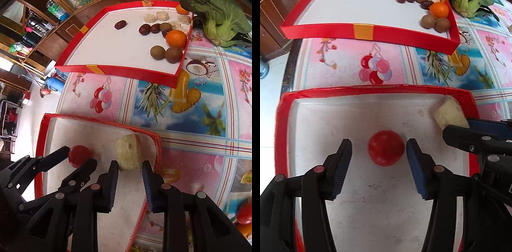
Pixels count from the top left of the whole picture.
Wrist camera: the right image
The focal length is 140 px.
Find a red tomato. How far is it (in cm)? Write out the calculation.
Location: (386, 147)
Edges: (368, 152), (404, 144)
Size in the image = √((404 - 368)² + (152 - 144)²) = 37 px
True size ≈ 3.1 cm
Depth = focal length × true size / size in the image = 140 × 3.1 / 37 = 11.7 cm
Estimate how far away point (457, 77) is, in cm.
16.6
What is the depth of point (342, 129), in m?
0.14
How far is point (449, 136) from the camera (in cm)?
11.0
